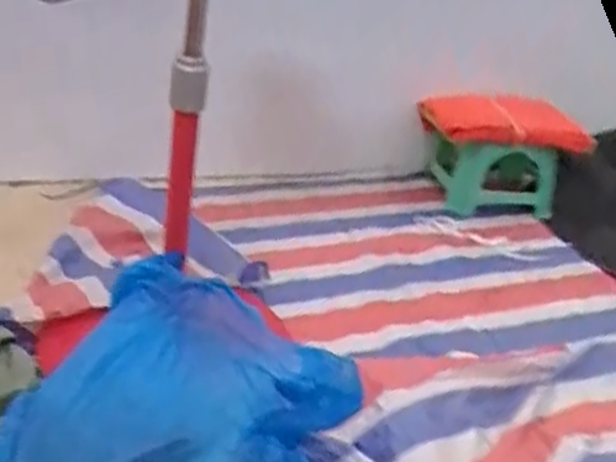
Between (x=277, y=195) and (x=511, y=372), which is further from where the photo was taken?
(x=277, y=195)

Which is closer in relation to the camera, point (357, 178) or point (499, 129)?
point (499, 129)

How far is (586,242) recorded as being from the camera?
1912 mm

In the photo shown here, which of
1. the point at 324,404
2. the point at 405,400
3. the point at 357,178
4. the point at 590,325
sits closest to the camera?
the point at 324,404

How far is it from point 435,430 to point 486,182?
0.870 m

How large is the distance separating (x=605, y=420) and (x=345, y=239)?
27.07 inches

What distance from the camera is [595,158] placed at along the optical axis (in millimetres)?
1901

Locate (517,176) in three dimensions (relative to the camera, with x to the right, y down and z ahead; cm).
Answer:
(51.2, -13.4, 186.0)

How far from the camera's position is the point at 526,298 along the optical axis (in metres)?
1.615

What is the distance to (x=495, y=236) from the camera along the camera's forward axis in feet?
5.823

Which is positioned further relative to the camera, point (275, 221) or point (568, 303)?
point (275, 221)

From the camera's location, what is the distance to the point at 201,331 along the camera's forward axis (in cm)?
93.4

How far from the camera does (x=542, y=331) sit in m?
1.469

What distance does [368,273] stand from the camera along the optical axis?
5.199ft

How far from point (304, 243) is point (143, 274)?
713 millimetres

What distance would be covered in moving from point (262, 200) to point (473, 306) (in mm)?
553

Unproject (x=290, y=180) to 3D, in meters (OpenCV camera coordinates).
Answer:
(-0.044, -0.127, 1.906)

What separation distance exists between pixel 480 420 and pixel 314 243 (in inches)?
24.70

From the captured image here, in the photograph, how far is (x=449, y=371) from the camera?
1.199 meters

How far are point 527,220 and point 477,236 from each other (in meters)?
0.173

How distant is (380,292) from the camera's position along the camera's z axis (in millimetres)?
1542

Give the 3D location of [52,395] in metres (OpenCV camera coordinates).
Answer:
(-0.293, 0.189, 0.847)

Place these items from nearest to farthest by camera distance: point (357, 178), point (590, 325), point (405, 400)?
point (405, 400) < point (590, 325) < point (357, 178)
